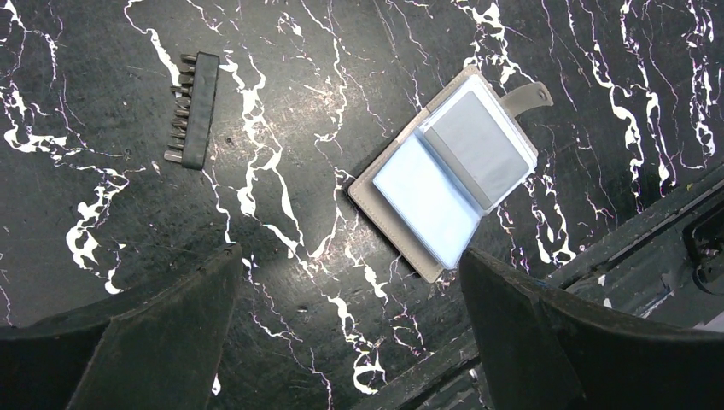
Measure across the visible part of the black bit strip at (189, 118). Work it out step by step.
Real span ≈ 7.7 cm
Edges: (182, 166), (199, 52)
Apparent span = √((199 − 182)² + (166 − 52)²) = 115 px
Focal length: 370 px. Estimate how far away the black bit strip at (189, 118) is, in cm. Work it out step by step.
Depth = focal length × real span ÷ apparent span = 370 × 7.7 ÷ 115 = 24.8 cm
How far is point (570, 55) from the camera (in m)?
0.348
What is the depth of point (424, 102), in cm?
30.4
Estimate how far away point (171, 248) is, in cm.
25.1
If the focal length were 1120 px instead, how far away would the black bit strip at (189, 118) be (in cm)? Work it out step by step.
Depth = focal length × real span ÷ apparent span = 1120 × 7.7 ÷ 115 = 75.0 cm
